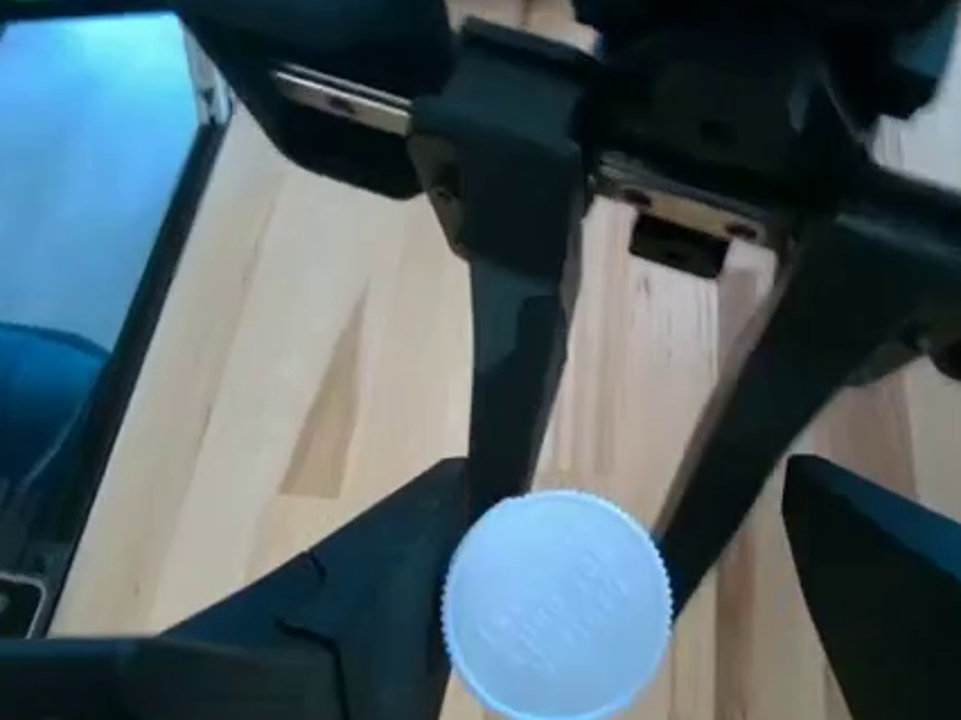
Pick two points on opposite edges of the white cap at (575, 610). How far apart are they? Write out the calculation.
Physical span ~ 2.7 cm
Edge pixels: (443, 610), (671, 610)
Apparent span = 671 - 443 = 228 px
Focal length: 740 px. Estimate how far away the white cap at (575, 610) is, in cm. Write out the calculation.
Depth = focal length * physical span / apparent span = 740 * 2.7 / 228 = 8.8 cm
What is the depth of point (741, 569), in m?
0.320
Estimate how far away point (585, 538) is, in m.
0.090
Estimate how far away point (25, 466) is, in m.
0.361
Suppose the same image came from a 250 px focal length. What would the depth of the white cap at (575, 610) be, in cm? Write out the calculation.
Depth = focal length * physical span / apparent span = 250 * 2.7 / 228 = 3.0 cm
